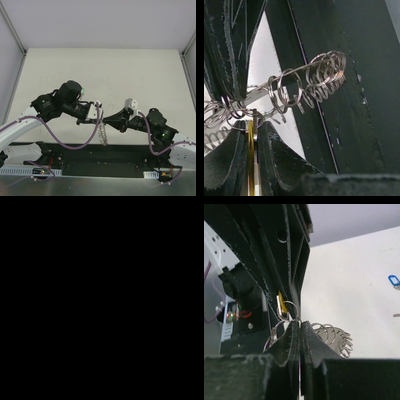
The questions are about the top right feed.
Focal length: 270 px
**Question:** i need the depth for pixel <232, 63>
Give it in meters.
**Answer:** 0.124 m

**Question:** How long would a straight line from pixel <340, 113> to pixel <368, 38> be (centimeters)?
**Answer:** 11.2 cm

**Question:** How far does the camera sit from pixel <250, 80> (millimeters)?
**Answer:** 376 mm

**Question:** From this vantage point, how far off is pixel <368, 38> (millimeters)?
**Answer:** 386 mm

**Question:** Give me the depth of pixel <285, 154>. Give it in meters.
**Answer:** 0.094 m

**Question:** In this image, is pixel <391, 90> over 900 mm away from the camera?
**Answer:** no

